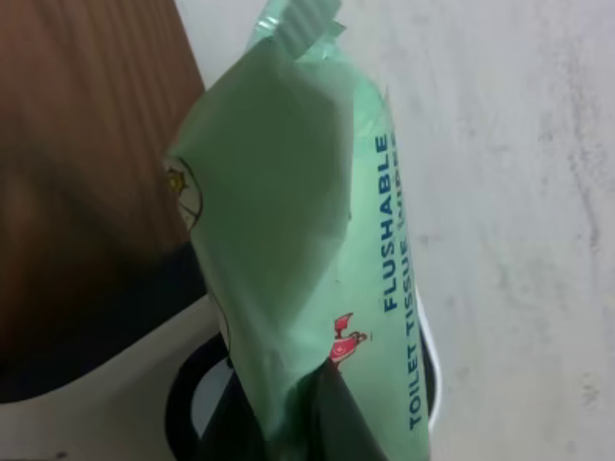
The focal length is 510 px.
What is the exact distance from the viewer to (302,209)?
78 millimetres

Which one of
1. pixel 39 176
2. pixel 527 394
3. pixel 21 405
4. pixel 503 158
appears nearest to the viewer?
pixel 21 405

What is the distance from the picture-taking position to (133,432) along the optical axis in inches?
4.04

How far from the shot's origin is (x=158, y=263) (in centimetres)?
19.6

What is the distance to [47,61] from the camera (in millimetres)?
165

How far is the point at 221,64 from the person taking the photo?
0.740 ft

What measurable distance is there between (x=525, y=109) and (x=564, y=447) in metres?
0.144

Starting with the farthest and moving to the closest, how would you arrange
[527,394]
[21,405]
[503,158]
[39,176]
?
1. [527,394]
2. [503,158]
3. [39,176]
4. [21,405]

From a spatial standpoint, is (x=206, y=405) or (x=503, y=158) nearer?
(x=206, y=405)

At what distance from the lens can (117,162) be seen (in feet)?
0.608

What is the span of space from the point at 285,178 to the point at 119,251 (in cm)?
12.4

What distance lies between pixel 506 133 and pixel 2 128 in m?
0.169

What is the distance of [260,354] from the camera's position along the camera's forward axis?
0.077 metres

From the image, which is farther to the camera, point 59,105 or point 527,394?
point 527,394

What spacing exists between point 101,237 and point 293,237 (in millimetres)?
120

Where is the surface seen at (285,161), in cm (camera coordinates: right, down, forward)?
(-0.3, -1.1, 7.8)

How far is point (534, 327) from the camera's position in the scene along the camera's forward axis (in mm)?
206

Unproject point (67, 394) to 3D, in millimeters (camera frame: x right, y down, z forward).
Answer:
(-48, 33, 99)

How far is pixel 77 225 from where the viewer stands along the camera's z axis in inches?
6.59

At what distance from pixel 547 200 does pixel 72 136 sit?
0.558 ft

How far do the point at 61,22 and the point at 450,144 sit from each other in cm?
14.8

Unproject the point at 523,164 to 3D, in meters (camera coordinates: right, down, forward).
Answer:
(0.077, -0.024, 0.185)

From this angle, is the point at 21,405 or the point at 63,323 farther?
the point at 63,323
